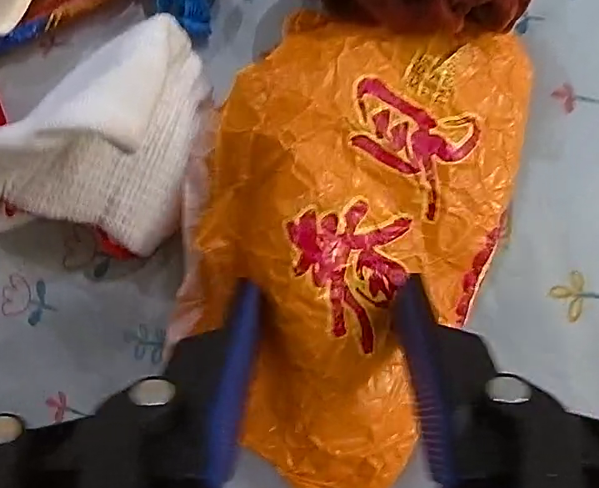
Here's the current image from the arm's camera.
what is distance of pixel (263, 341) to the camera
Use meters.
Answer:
approx. 0.117m
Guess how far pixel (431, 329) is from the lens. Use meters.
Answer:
approx. 0.094m
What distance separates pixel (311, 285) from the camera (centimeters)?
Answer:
approx. 10.9cm
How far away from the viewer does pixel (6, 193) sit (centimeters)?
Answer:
approx. 12.5cm
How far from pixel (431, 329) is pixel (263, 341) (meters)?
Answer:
approx. 0.040m
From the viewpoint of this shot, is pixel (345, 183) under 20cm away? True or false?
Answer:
true
